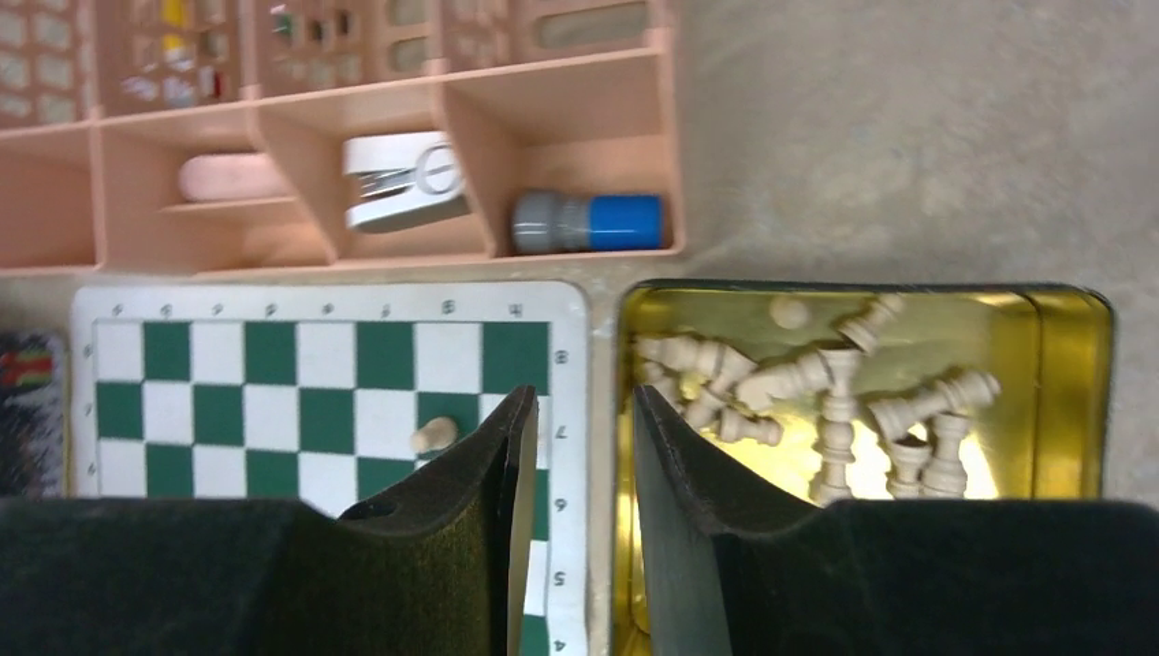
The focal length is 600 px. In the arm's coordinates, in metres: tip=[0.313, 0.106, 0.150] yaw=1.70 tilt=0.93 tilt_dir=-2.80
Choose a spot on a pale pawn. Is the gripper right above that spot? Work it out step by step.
Pale pawn: at (972, 390)
Spot straight below the gripper: (660, 371)
Offset right in the picture: about 0.125 m
Offset up in the picture: about -0.006 m
Picture right, in the arm's axes = (cos(yaw), sin(yaw)) = (cos(1.70), sin(1.70)) = (-0.129, 0.992)
Picture up, in the arm's axes = (-sin(yaw), cos(yaw)) = (-0.992, -0.129)
Move = offset right * picture right + offset up * picture up = 0.125 * (-0.129, 0.992) + (-0.006) * (-0.992, -0.129) = (-0.010, 0.125) m
Goal = tip + move = (0.313, 0.106) + (-0.010, 0.125) = (0.303, 0.231) m
Length of the move = sqrt((-0.010)^2 + 0.125^2) = 0.125 m
Lined up (within 0.02 m)? 0.125 >= 0.02, so no
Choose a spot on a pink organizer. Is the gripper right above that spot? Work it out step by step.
Pink organizer: at (146, 82)
Spot straight below the gripper: (660, 371)
Offset right in the picture: about -0.229 m
Offset up in the picture: about 0.134 m
Picture right, in the arm's axes = (cos(yaw), sin(yaw)) = (cos(1.70), sin(1.70)) = (-0.129, 0.992)
Picture up, in the arm's axes = (-sin(yaw), cos(yaw)) = (-0.992, -0.129)
Move = offset right * picture right + offset up * picture up = -0.229 * (-0.129, 0.992) + 0.134 * (-0.992, -0.129) = (-0.103, -0.244) m
Goal = tip + move = (0.313, 0.106) + (-0.103, -0.244) = (0.210, -0.138) m
Length of the move = sqrt((-0.103)^2 + (-0.244)^2) = 0.265 m
Lined up (within 0.02 m)? 0.265 >= 0.02, so no
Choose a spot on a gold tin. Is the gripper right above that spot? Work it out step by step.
Gold tin: at (1028, 334)
Spot straight below the gripper: (660, 371)
Offset right in the picture: about 0.150 m
Offset up in the picture: about 0.016 m
Picture right, in the arm's axes = (cos(yaw), sin(yaw)) = (cos(1.70), sin(1.70)) = (-0.129, 0.992)
Picture up, in the arm's axes = (-sin(yaw), cos(yaw)) = (-0.992, -0.129)
Move = offset right * picture right + offset up * picture up = 0.150 * (-0.129, 0.992) + 0.016 * (-0.992, -0.129) = (-0.035, 0.147) m
Goal = tip + move = (0.313, 0.106) + (-0.035, 0.147) = (0.278, 0.253) m
Length of the move = sqrt((-0.035)^2 + 0.147^2) = 0.151 m
Lined up (within 0.02 m)? 0.151 >= 0.02, so no
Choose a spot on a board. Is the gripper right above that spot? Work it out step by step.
Board: at (258, 390)
Spot straight below the gripper: (660, 371)
Offset right in the picture: about -0.232 m
Offset up in the picture: about -0.014 m
Picture right, in the arm's axes = (cos(yaw), sin(yaw)) = (cos(1.70), sin(1.70)) = (-0.129, 0.992)
Picture up, in the arm's axes = (-sin(yaw), cos(yaw)) = (-0.992, -0.129)
Move = offset right * picture right + offset up * picture up = -0.232 * (-0.129, 0.992) + (-0.014) * (-0.992, -0.129) = (0.044, -0.228) m
Goal = tip + move = (0.313, 0.106) + (0.044, -0.228) = (0.357, -0.122) m
Length of the move = sqrt(0.044^2 + (-0.228)^2) = 0.232 m
Lined up (within 0.02 m)? 0.232 >= 0.02, so no
